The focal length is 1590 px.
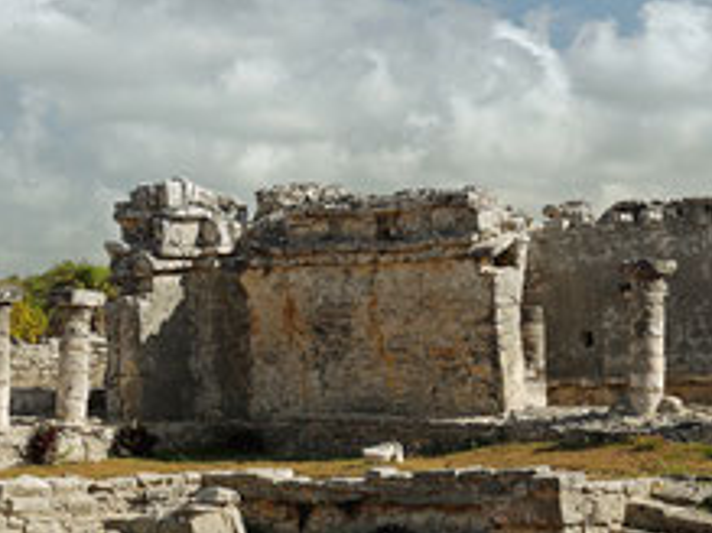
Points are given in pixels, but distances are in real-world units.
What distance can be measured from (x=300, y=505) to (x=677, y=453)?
5333mm

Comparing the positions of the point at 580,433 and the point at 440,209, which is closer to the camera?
the point at 580,433

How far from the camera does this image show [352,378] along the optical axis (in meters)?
29.8

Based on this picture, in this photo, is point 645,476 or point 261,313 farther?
point 261,313

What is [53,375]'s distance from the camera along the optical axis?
35213 mm

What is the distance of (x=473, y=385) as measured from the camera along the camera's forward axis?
28642mm

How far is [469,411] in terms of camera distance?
28682mm

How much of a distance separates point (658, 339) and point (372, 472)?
32.2 ft

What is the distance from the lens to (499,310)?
2848 cm

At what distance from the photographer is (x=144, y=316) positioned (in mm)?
30862

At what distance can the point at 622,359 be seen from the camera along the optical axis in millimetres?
36243

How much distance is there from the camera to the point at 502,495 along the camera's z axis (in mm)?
17316

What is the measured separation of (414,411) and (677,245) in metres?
9.45

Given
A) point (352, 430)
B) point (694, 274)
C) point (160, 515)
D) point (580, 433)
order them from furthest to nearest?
point (694, 274) → point (352, 430) → point (580, 433) → point (160, 515)

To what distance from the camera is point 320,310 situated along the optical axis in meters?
30.1

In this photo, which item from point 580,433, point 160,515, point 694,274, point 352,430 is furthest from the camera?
point 694,274

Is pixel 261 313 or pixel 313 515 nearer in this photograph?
pixel 313 515

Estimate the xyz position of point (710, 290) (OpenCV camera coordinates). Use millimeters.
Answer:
(7595, 557, 35001)

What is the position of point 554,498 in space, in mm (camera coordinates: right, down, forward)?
(1901, 2238, 15370)

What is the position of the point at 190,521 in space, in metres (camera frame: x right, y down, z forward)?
(-1.92, 2.96, 18.29)

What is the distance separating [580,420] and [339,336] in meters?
5.85

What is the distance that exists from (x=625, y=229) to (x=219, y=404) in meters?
10.7

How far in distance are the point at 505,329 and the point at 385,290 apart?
2.44 m
